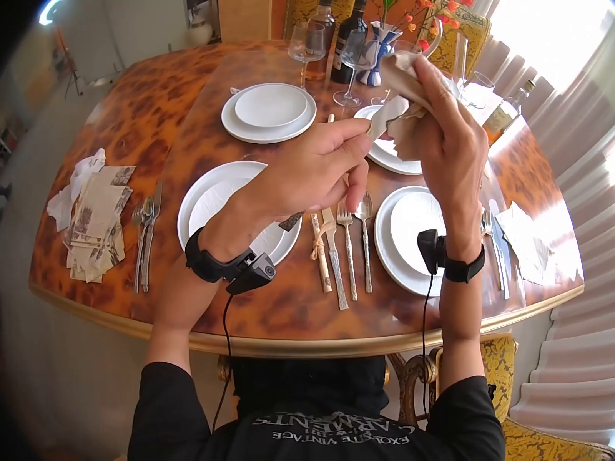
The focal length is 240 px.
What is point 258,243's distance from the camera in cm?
38.8

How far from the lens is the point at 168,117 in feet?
1.696

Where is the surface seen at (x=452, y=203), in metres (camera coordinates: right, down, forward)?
(0.147, -0.028, 0.208)

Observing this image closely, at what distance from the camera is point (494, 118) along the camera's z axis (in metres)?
0.507

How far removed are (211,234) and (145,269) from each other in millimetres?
279

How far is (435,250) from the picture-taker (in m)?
0.283

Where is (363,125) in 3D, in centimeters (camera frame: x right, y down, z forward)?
(4.9, -9.6, 19.7)

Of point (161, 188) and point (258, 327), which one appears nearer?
point (258, 327)

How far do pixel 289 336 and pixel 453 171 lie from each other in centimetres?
33.5

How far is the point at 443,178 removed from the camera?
0.196 meters

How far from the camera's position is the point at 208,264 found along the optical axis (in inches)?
8.88

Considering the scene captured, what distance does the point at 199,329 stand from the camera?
355 millimetres

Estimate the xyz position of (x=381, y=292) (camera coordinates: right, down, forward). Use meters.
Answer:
(0.130, 0.109, 0.394)

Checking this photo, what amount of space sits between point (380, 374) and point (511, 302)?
39.4 cm

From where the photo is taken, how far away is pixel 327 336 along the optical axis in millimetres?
363

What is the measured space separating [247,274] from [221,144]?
36.6 centimetres

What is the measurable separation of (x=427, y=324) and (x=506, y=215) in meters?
0.395

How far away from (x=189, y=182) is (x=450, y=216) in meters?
0.470

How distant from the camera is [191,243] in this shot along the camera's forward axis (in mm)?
225
